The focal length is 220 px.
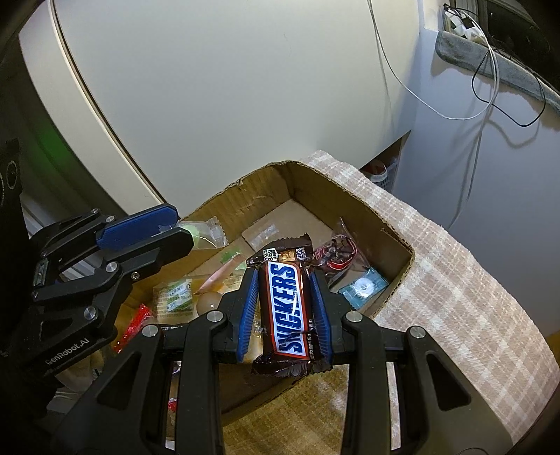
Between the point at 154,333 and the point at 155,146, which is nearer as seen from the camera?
the point at 154,333

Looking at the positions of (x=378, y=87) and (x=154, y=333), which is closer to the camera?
(x=154, y=333)

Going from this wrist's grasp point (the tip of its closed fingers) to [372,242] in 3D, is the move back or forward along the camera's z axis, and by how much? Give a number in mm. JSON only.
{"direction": "forward", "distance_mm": 47}

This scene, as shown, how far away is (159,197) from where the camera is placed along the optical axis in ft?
0.717

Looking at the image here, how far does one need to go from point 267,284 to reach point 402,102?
52.8cm

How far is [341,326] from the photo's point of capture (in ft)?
0.239

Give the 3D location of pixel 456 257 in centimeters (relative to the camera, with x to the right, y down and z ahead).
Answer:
(18.9, 3.9, 17.3)

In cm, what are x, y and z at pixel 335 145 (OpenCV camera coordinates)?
(9.6, -13.4, 35.7)

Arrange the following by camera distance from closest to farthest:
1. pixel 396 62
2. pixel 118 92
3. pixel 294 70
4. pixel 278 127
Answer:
1. pixel 118 92
2. pixel 294 70
3. pixel 278 127
4. pixel 396 62

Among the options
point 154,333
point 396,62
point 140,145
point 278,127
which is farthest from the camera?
point 396,62

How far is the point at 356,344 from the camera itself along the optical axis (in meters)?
0.063

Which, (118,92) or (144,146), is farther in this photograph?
(144,146)

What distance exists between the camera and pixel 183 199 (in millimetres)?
240

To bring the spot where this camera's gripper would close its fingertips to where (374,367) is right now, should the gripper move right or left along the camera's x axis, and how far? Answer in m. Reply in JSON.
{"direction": "right", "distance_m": 0.027}

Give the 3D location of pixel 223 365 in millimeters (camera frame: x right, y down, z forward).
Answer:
(-52, 131, 159)

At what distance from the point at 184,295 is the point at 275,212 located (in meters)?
0.136

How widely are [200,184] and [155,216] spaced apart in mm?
130

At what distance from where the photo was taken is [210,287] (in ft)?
0.510

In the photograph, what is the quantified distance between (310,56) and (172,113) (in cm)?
18.4

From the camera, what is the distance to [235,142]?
0.790 ft

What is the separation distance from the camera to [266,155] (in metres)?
0.281

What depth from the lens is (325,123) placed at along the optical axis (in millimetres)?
309

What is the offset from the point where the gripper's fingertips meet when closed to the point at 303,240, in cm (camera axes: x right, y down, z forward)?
(1.2, -2.5, 0.2)

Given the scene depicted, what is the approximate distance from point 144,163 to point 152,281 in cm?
12.7

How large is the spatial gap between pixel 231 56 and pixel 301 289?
0.723 ft

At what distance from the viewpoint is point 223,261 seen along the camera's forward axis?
0.228m

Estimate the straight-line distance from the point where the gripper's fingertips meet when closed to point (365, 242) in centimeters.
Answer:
9.6
